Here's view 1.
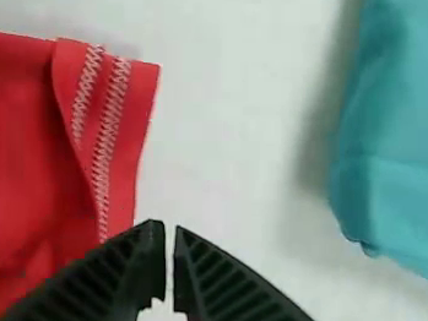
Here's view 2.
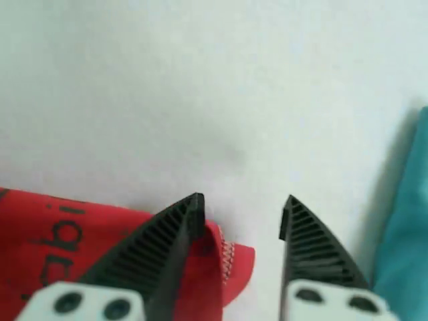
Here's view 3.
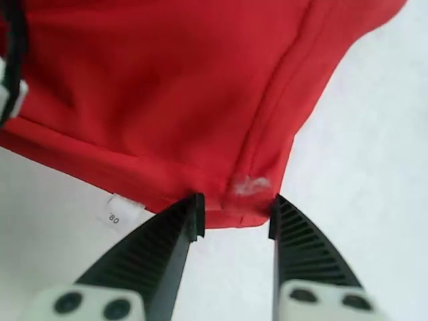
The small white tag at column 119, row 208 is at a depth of 16.9 centimeters.
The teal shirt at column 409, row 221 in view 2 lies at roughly 14.1 centimeters from the camera.
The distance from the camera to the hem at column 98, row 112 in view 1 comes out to 19.8 centimeters.
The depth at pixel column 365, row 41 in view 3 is 13.2 centimeters.
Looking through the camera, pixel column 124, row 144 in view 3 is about 14.3 centimeters away.
